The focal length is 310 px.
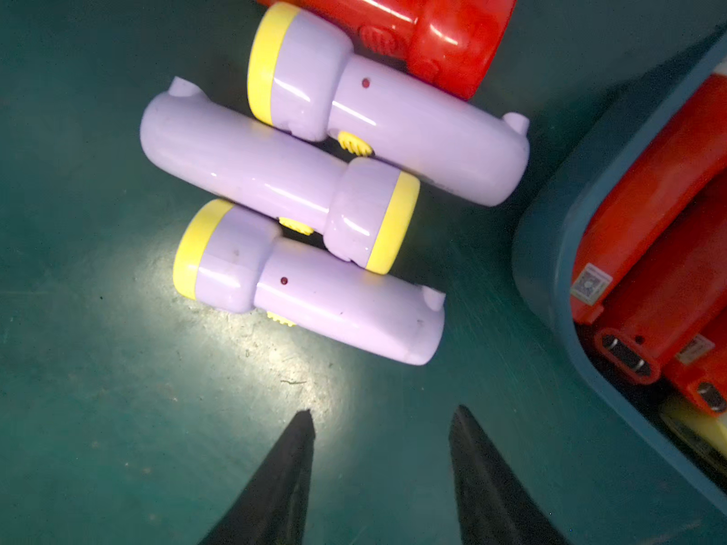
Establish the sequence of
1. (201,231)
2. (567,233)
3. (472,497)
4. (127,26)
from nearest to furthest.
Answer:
1. (472,497)
2. (567,233)
3. (201,231)
4. (127,26)

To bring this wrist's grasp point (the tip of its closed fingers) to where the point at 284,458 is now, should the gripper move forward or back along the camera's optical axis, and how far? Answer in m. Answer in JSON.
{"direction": "back", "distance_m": 0.020}

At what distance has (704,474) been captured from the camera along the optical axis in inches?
4.70

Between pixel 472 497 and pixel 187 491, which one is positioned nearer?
pixel 472 497

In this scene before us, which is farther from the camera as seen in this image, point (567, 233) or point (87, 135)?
point (87, 135)

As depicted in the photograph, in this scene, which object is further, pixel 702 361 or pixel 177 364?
pixel 177 364

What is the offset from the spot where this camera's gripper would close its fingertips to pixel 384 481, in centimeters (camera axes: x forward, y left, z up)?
(10.2, -1.0, -7.6)

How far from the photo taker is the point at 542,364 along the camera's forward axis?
0.601 feet

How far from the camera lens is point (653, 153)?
0.427ft

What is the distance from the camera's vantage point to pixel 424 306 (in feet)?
0.48

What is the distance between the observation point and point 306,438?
0.298 feet

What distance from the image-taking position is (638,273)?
14.9 centimetres

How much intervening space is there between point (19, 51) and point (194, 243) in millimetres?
143

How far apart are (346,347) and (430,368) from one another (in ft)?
0.17

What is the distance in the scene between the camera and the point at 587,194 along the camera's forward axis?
0.10 metres

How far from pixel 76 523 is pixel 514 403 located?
287mm

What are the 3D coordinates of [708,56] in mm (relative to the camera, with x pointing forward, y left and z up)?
(93, -112, 65)

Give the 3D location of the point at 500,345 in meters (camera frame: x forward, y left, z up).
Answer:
(0.182, -0.082, -0.041)

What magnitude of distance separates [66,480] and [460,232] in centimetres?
28.1

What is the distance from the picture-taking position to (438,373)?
0.608 ft

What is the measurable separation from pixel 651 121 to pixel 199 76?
199mm

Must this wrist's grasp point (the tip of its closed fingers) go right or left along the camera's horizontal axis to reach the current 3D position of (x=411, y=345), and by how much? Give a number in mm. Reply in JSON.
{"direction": "right", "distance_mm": 20}

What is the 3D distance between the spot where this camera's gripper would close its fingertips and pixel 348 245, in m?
0.07

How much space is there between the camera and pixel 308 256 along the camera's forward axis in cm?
14.4

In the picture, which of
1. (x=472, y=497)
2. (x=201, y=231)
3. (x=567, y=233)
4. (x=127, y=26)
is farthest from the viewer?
(x=127, y=26)

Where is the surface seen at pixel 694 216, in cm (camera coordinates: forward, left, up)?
(14.0, -15.8, 2.5)

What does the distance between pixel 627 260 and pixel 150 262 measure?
0.25m
